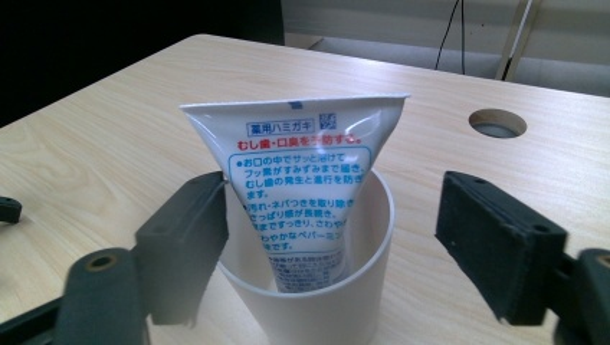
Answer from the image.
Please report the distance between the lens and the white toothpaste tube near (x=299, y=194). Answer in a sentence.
The camera is 9.2 centimetres from the white toothpaste tube near (x=299, y=194).
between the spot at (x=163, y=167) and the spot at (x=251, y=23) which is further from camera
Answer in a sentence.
That would be the spot at (x=251, y=23).
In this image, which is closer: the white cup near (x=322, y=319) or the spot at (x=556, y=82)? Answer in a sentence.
Pretty sure it's the white cup near (x=322, y=319).
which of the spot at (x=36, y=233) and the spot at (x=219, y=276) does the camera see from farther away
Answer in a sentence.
My answer is the spot at (x=36, y=233).
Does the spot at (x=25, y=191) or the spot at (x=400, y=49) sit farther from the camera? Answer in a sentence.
It would be the spot at (x=400, y=49).
